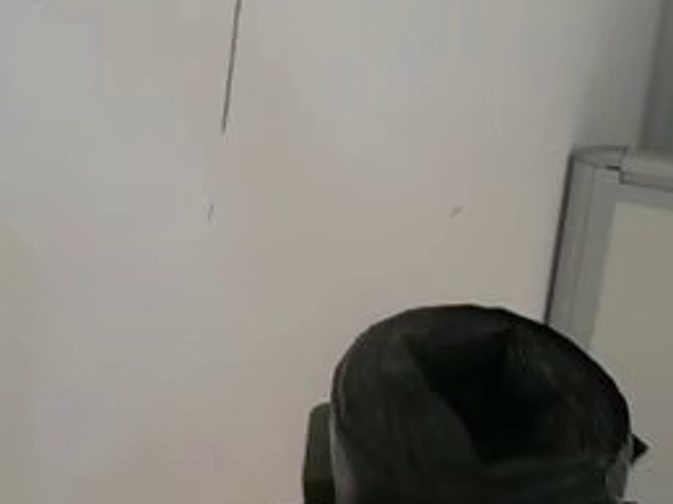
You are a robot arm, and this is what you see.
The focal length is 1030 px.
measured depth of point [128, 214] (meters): 0.278
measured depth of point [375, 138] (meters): 0.419
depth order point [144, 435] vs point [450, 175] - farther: point [450, 175]
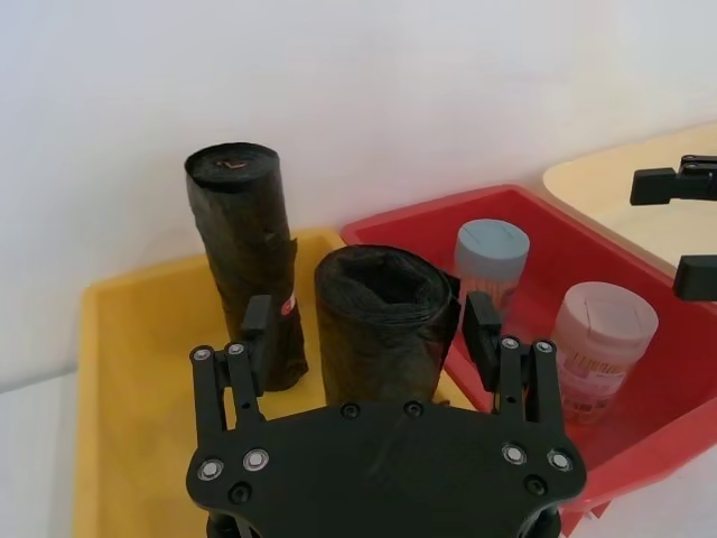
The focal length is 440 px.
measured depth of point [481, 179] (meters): 0.418
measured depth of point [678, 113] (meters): 0.500
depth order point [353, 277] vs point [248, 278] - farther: point [248, 278]
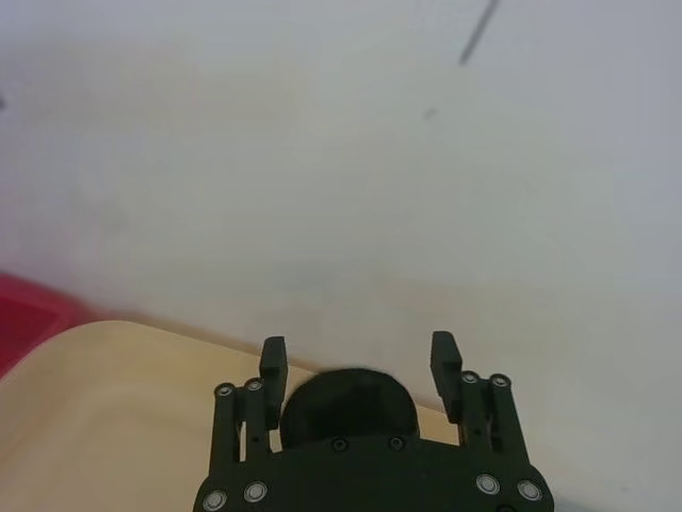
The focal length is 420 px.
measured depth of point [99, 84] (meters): 0.220
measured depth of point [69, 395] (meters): 0.318
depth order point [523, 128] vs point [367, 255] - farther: point [367, 255]
